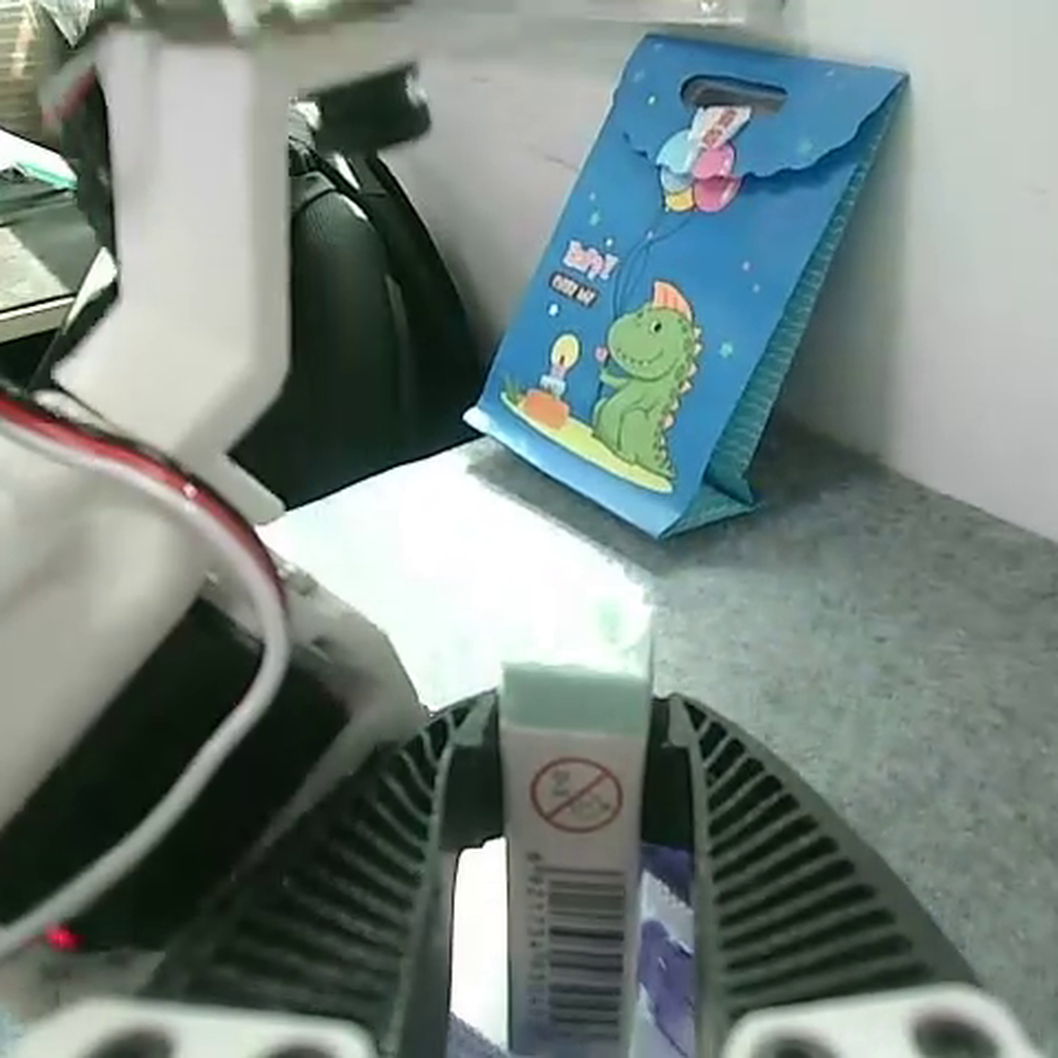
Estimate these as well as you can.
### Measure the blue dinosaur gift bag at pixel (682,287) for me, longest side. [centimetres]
It measures roughly 24.8 centimetres.

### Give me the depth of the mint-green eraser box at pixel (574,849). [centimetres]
I'd say 12.6 centimetres.

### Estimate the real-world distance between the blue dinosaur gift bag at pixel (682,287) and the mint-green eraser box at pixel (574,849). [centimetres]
About 42.2 centimetres apart.

